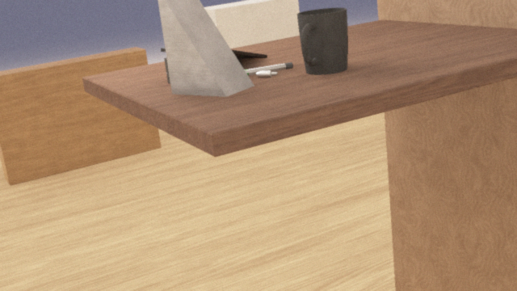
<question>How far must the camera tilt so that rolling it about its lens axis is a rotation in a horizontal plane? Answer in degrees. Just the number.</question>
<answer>74</answer>
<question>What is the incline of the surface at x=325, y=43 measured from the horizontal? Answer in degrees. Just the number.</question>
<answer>86</answer>
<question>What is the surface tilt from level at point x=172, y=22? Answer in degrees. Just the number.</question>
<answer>89</answer>
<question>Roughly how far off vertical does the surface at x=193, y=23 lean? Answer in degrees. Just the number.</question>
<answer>33</answer>
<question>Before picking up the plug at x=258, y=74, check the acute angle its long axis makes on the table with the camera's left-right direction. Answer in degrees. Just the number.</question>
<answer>14</answer>
